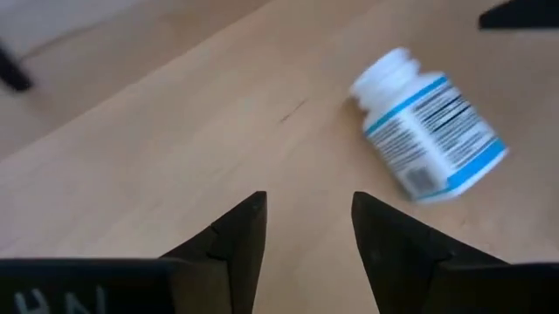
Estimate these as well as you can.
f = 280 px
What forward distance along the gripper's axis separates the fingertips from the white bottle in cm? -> 4.2
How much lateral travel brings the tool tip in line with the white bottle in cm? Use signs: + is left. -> -6.4
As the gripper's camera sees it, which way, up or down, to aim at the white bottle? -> up
